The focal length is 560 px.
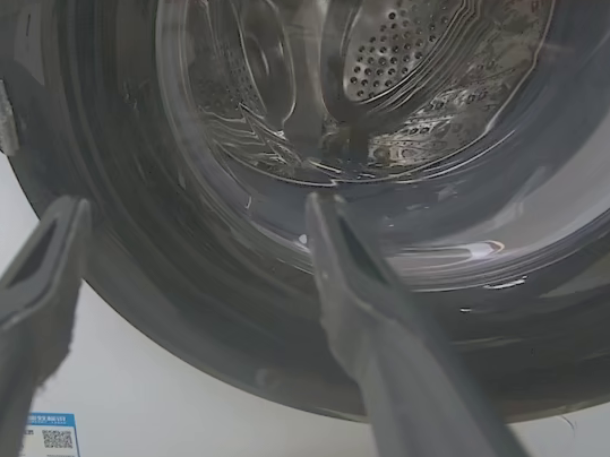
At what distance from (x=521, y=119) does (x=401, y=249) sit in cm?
13.4

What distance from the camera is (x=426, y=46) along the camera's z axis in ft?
1.355

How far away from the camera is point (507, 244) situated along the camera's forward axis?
0.455m

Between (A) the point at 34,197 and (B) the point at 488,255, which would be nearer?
(A) the point at 34,197

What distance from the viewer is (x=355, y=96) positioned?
1.402 ft

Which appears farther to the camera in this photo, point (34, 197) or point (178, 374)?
point (178, 374)

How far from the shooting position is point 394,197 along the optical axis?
0.467m

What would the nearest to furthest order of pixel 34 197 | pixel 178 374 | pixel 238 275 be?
pixel 34 197
pixel 238 275
pixel 178 374

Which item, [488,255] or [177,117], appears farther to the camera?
[488,255]

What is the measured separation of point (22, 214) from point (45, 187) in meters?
0.063

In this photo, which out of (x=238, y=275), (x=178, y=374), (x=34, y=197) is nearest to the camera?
(x=34, y=197)

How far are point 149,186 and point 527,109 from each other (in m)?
0.289

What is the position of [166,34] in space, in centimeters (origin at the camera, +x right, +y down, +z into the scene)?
(-8.5, -12.1, 33.3)

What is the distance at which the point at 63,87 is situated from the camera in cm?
30.6

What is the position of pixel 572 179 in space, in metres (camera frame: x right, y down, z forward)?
(0.192, -0.037, 0.442)

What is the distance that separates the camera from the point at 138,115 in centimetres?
34.1

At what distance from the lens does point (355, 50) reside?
40.6cm

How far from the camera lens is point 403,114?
442mm

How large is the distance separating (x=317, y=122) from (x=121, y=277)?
18.7cm

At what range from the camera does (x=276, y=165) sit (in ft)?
1.444

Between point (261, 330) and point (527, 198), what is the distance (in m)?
0.224

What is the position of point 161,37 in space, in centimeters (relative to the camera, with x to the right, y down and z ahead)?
(-8.8, -11.8, 33.1)

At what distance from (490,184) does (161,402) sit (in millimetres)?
333
